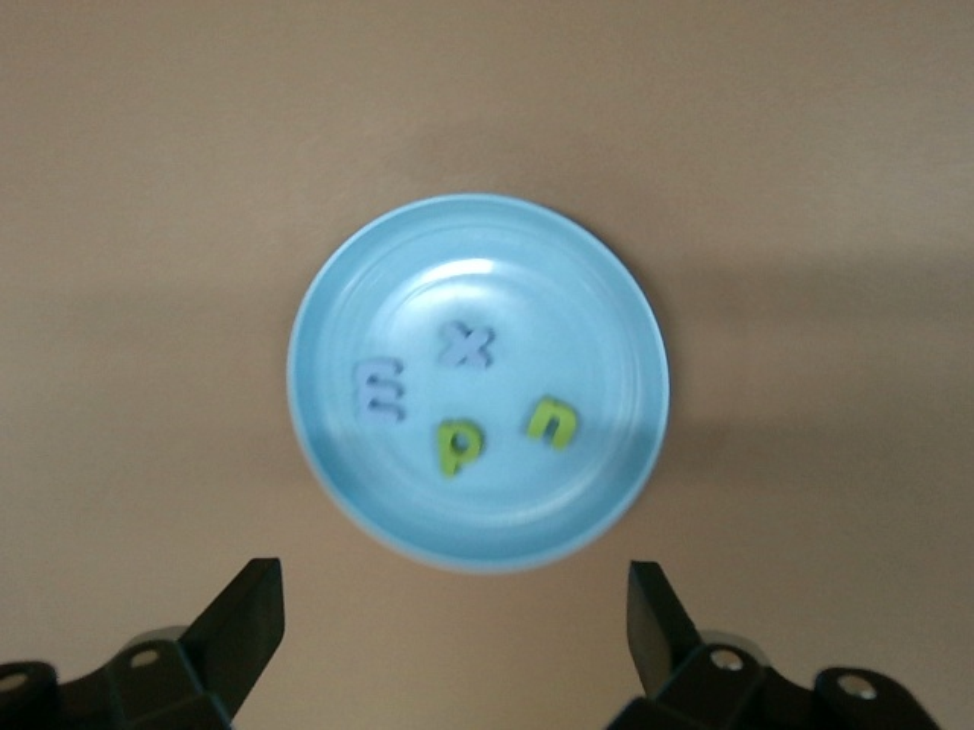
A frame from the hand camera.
### Is the blue plate seen at (x=609, y=289) inside 8.7 centimetres of the manipulator's finger tips?
A: Yes B: No
B

